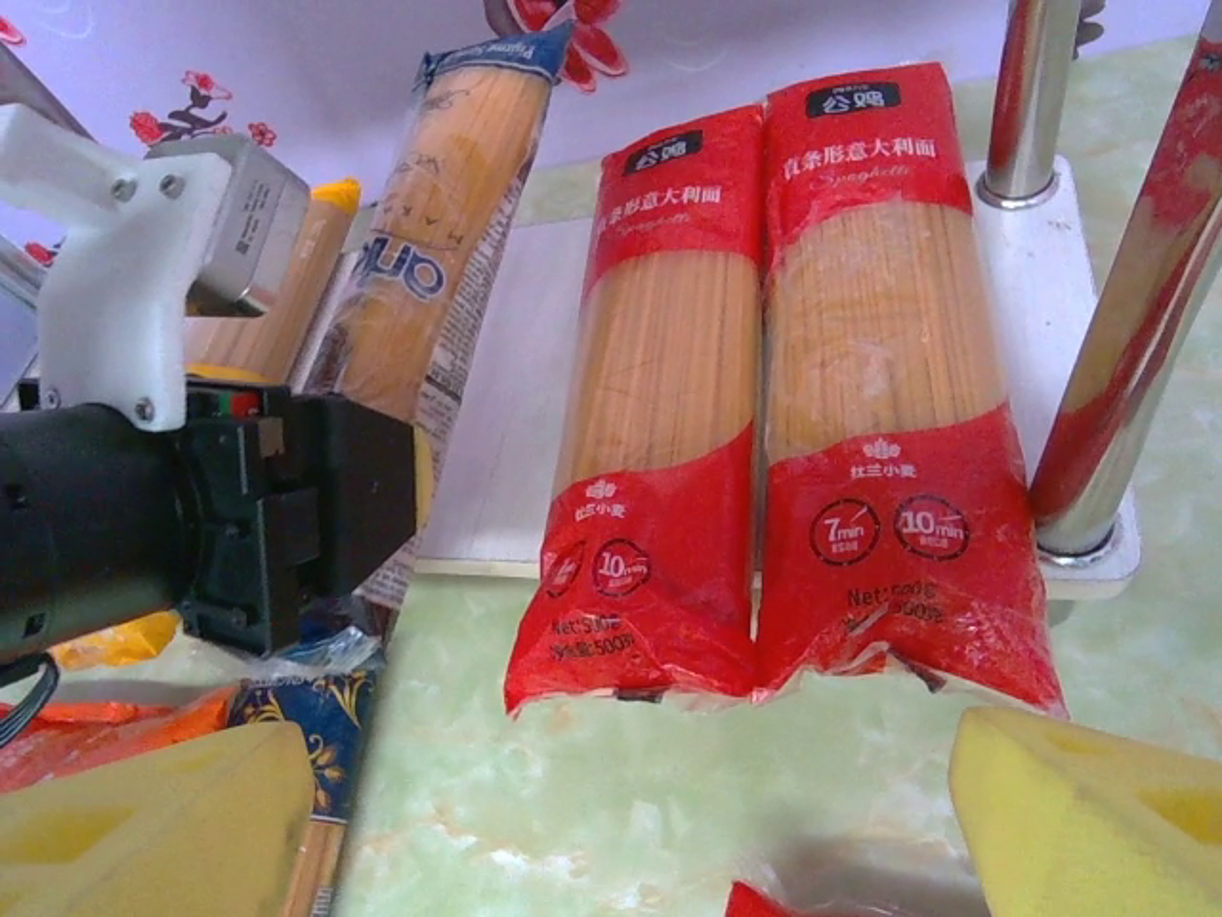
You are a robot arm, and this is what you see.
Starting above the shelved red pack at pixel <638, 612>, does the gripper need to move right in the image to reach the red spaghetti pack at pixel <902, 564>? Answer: yes
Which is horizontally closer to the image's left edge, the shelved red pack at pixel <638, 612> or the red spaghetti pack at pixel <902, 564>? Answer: the shelved red pack
